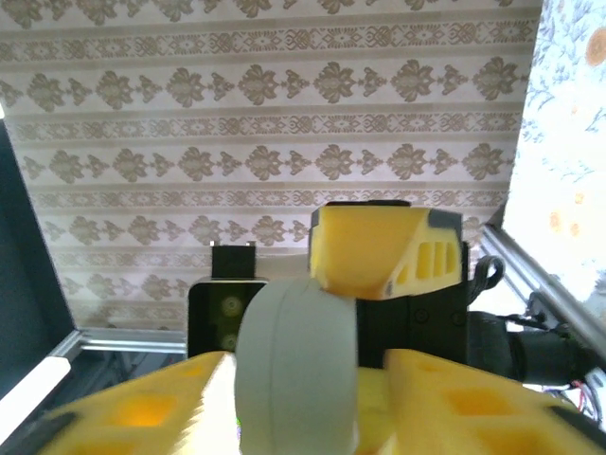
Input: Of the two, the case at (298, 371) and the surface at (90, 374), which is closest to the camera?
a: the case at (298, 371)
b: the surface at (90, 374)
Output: a
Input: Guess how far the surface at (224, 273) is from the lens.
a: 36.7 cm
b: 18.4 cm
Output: b
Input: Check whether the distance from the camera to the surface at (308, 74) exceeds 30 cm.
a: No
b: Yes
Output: b
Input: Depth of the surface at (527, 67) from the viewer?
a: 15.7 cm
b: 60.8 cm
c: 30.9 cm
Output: b
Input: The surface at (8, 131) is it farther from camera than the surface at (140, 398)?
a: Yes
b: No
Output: a
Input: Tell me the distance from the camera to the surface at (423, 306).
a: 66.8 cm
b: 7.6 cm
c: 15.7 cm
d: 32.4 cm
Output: c
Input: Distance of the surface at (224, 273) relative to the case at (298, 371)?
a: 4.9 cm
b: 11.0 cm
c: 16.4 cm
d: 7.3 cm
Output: b
